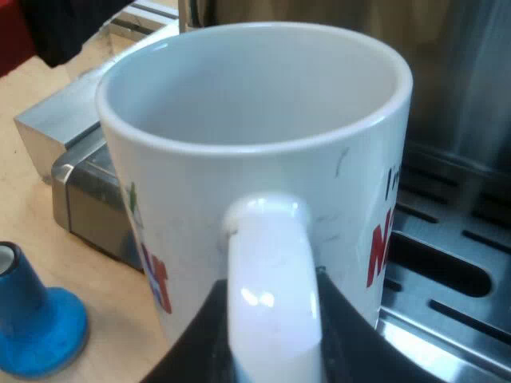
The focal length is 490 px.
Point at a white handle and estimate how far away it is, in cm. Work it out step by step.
Location: (271, 295)
Edge pixels: (227, 291), (317, 287)
Size in pixels = sqrt((317 - 227)^2 + (291 - 287)^2) = 90 px
Real size ≈ 1.7 cm
Depth = focal length * real size / size in pixels = 490 * 1.7 / 90 = 9.3 cm
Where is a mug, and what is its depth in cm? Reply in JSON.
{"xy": [200, 200], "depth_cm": 10.8}
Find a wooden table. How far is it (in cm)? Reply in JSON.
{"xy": [33, 183], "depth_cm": 35.6}
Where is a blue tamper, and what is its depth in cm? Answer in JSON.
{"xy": [35, 318], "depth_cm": 24.2}
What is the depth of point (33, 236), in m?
0.32
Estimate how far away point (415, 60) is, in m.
0.25
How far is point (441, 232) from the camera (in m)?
0.25
